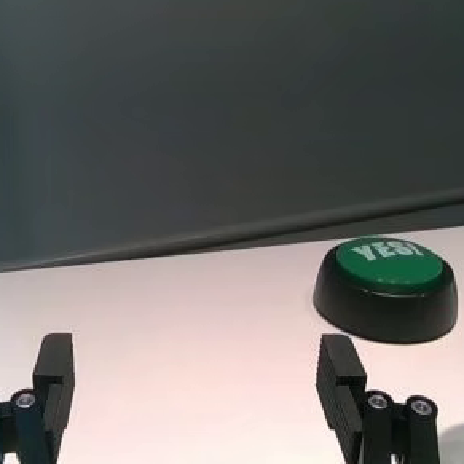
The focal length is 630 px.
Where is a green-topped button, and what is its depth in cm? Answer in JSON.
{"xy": [383, 287], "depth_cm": 36.3}
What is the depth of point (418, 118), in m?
1.078
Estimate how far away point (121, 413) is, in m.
0.319
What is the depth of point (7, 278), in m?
0.457
